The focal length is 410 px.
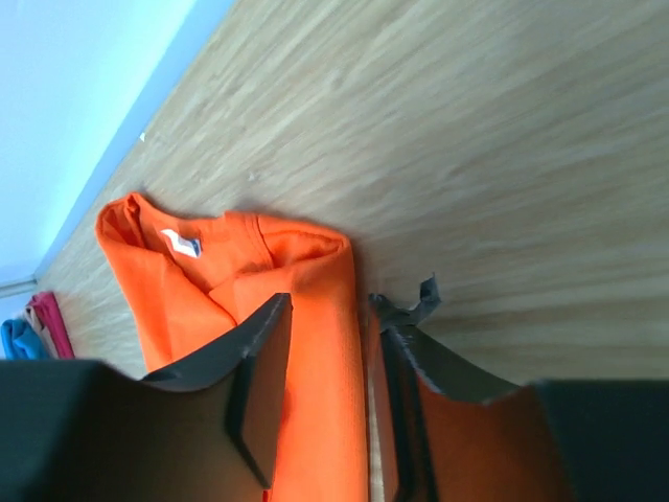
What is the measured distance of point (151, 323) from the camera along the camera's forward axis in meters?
0.265

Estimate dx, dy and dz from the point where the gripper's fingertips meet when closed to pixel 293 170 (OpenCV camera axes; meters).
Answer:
(-0.015, -0.050, 0.017)

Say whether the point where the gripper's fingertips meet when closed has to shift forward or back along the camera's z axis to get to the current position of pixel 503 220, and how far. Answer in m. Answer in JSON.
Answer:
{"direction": "back", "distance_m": 0.039}

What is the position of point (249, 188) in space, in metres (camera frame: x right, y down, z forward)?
(-0.040, -0.029, 0.190)

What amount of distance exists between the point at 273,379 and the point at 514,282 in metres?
0.071

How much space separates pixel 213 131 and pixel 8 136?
14.8cm

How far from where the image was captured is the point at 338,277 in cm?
14.9

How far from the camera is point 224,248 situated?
0.200 meters

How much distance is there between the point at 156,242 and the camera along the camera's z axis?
253 millimetres

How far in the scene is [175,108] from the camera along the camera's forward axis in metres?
0.221

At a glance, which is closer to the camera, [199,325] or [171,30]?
[171,30]

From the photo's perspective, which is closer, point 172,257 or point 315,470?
point 315,470

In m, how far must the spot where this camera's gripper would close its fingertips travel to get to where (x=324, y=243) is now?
0.022

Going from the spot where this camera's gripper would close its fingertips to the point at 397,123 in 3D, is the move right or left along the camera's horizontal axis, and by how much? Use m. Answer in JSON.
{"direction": "right", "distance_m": 0.022}

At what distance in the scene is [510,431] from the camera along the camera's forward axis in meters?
0.042

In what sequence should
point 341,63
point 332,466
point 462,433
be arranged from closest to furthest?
point 462,433 < point 341,63 < point 332,466

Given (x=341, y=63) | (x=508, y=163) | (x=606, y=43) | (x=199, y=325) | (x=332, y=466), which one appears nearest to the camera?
(x=606, y=43)

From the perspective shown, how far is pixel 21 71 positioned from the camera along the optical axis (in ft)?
0.639

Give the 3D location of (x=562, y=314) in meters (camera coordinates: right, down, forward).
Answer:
(0.059, 0.017, 0.106)

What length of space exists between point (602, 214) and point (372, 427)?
118 millimetres

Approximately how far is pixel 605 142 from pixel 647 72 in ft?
0.049

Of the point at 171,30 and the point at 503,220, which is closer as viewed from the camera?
the point at 503,220

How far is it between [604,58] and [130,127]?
0.872ft

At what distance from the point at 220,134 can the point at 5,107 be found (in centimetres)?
12.5

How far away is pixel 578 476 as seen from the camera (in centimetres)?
3.1

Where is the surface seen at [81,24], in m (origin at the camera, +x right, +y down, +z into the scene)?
(-0.113, -0.100, 0.179)

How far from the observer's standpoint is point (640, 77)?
0.274ft
